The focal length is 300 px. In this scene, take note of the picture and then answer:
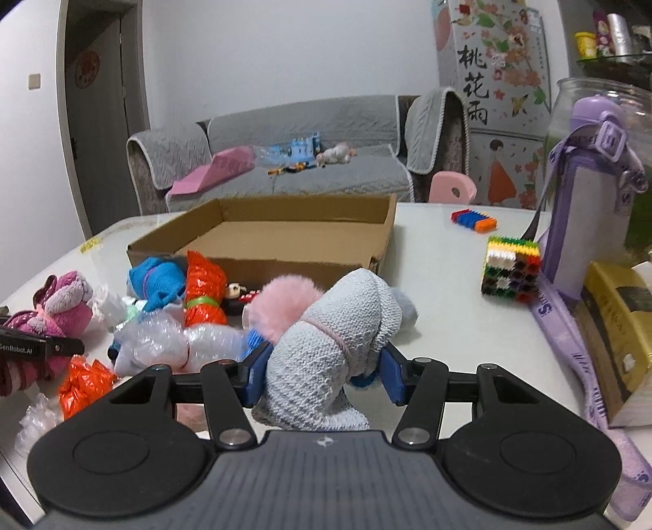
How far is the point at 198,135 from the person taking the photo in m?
1.56

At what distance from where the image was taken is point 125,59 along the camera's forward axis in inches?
54.78

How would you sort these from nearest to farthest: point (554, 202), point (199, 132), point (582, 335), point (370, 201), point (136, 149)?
point (582, 335) < point (554, 202) < point (370, 201) < point (136, 149) < point (199, 132)

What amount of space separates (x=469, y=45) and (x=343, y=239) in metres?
1.23

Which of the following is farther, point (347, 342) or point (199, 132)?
point (199, 132)

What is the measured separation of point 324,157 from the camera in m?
1.35

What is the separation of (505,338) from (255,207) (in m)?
0.43

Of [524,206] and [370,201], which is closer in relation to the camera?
[370,201]

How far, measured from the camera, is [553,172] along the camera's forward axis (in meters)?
0.20

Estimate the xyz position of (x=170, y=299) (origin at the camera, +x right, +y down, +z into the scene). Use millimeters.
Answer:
(-120, 16, 214)

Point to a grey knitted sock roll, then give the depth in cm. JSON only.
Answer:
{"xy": [334, 347], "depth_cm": 11.1}

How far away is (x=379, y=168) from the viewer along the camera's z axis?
1.19 m

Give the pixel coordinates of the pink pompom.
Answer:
(281,306)

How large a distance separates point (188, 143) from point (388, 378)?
175.3cm

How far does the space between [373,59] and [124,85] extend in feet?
5.71

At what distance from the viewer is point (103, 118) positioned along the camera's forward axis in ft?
5.23

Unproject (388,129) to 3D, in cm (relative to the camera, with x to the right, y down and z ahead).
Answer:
(33.9, -79.7, 146.9)

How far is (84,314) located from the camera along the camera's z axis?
246 mm

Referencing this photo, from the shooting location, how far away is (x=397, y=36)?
1.30m
